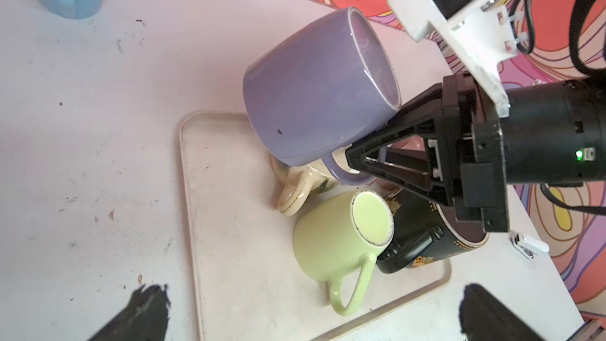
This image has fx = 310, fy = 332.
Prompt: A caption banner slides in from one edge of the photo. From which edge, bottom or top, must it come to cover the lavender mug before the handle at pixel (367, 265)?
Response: Top

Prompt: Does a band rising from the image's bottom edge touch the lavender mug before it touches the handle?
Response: No

